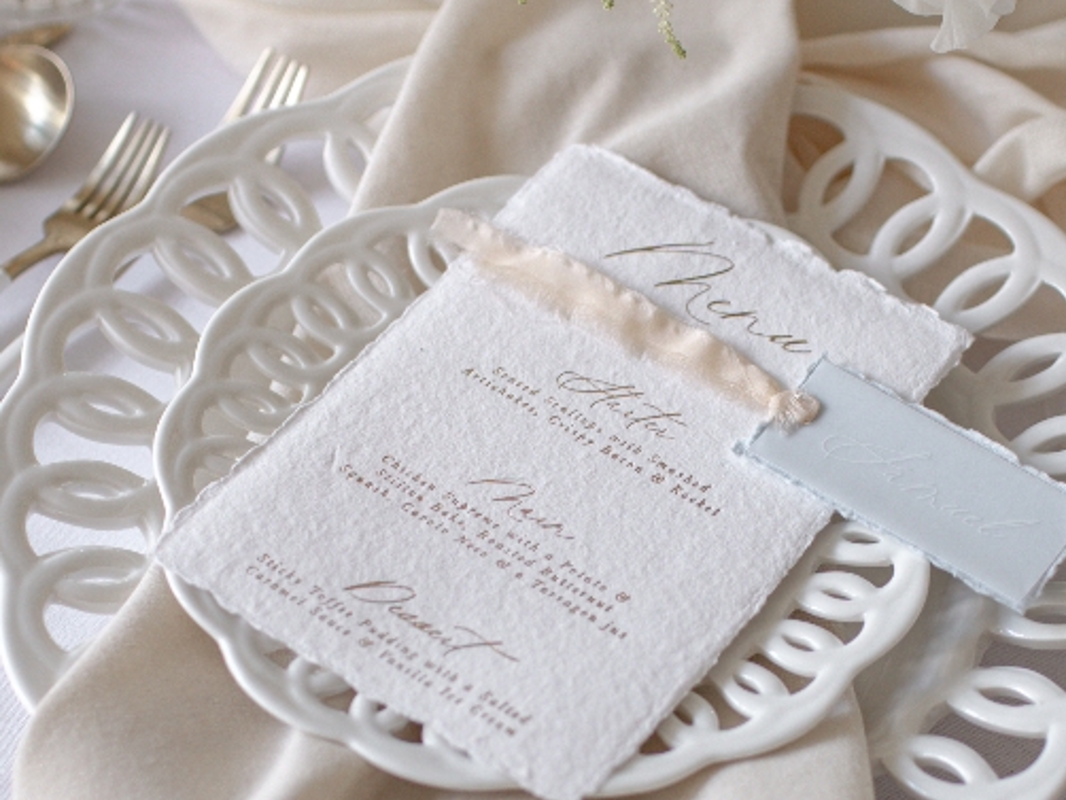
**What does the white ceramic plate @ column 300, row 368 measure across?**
Approximately 7.2 inches.

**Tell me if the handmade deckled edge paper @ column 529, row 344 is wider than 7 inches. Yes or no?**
No.

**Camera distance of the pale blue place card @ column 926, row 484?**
Approximately 26.0 inches.

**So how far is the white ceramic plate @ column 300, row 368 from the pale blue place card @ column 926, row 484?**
Approximately 6.8 inches.

